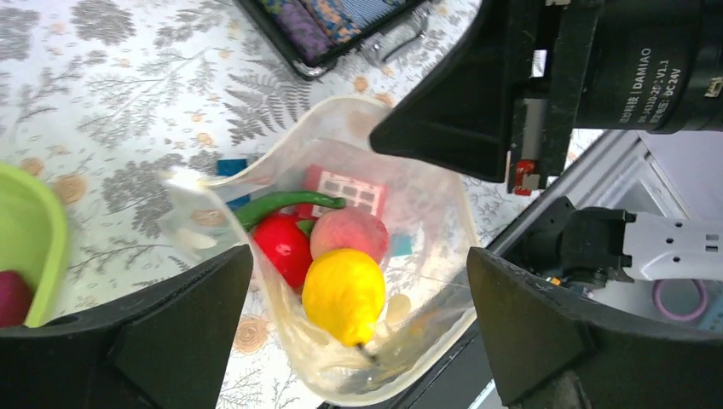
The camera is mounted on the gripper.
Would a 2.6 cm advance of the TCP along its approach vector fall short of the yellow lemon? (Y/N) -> Y
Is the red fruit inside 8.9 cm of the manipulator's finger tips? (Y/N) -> N
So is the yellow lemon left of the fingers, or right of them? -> I'd say left.
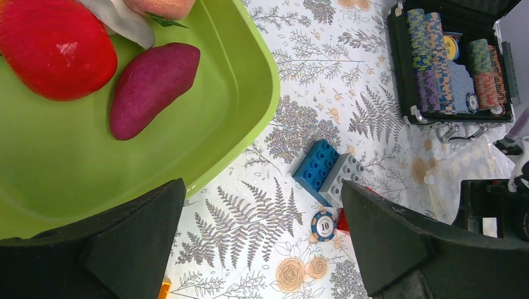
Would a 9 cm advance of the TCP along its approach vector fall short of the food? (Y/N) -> Y
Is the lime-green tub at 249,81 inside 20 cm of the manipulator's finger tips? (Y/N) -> Y
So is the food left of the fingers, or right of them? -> I'd say left.
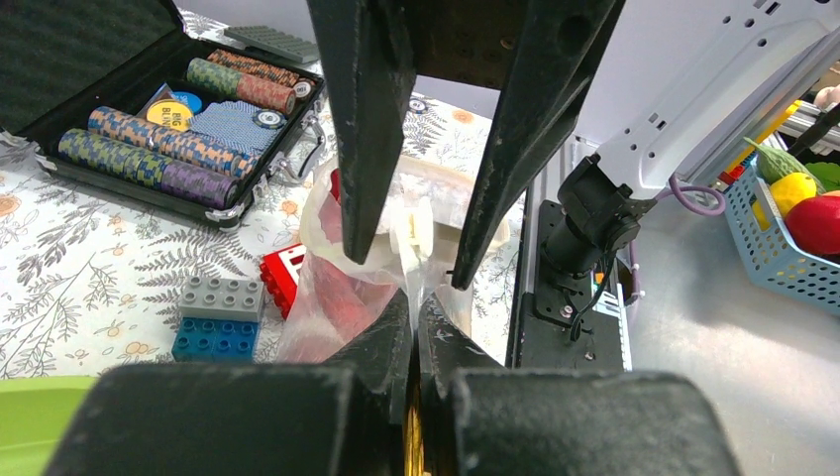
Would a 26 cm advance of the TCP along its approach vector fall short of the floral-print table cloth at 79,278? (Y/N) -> N
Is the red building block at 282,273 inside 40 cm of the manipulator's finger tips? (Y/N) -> Y
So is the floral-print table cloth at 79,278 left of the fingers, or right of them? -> I'd say left.
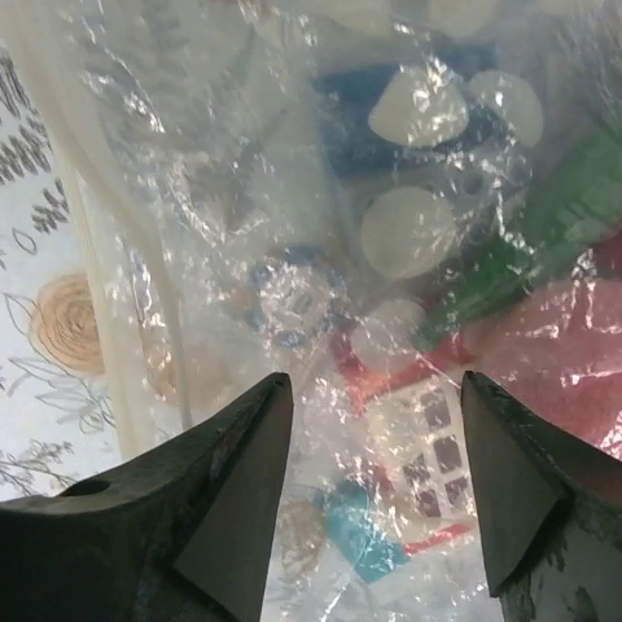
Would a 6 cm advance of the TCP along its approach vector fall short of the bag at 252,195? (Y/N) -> Y
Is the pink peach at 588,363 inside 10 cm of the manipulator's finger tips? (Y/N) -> Y
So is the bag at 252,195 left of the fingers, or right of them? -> I'd say left.
